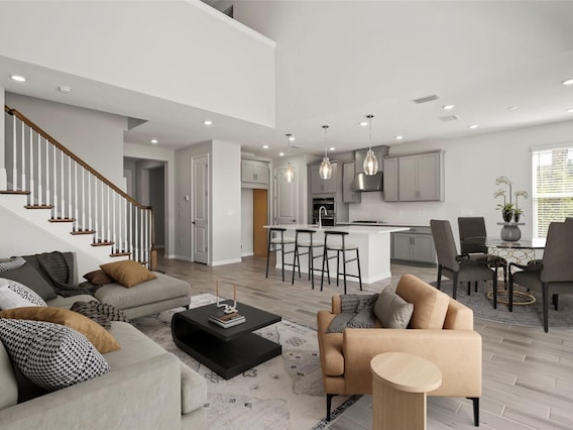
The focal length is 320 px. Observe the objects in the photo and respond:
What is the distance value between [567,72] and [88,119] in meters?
6.61

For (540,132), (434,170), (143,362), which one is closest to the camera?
(143,362)

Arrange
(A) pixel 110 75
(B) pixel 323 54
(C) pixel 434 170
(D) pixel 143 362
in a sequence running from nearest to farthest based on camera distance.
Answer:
(D) pixel 143 362 → (A) pixel 110 75 → (B) pixel 323 54 → (C) pixel 434 170

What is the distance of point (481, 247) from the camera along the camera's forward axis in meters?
4.87

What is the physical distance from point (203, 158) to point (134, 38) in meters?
3.49

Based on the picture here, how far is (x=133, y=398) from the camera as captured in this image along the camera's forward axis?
1331 millimetres

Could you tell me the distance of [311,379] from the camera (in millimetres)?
2374

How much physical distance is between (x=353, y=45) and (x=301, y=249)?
3.46m

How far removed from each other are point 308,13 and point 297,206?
15.9 ft

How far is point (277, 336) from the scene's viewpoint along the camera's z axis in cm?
312

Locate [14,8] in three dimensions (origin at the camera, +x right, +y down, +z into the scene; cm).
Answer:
(-252, -191, 301)

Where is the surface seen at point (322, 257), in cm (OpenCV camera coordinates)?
(64, 77, 582)

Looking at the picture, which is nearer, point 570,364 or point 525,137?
point 570,364

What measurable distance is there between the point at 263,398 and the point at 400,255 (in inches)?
228

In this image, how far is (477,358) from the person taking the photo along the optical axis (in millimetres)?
1807

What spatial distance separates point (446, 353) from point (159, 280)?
2901 mm

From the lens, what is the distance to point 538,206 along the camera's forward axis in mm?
5880

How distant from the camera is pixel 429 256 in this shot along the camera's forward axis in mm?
6815

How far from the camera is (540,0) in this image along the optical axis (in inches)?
124

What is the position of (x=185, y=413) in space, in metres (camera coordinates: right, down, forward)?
(-0.48, 0.94, 1.53)

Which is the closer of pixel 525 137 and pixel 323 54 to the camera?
pixel 323 54

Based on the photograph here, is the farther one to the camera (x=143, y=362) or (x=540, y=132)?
(x=540, y=132)

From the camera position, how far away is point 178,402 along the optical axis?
147 centimetres
